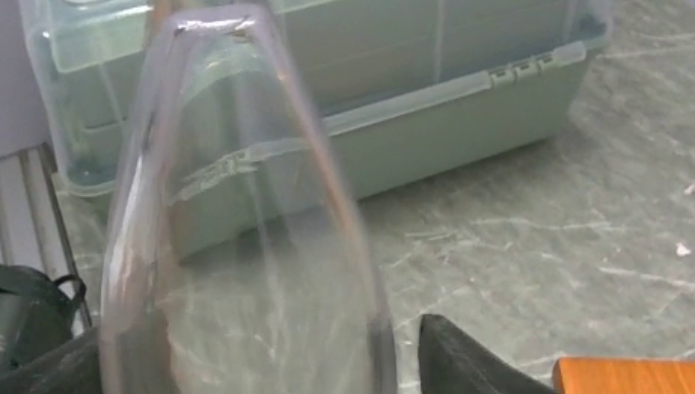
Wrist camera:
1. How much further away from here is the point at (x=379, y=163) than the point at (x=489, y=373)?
around 0.412 metres
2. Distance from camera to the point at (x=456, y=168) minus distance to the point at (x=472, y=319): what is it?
around 0.105 metres
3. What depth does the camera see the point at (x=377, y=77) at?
around 0.459 metres
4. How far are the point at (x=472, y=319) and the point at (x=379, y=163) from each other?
around 0.138 metres
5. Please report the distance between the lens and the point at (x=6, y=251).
around 0.520 metres
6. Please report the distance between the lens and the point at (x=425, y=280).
around 0.499 metres
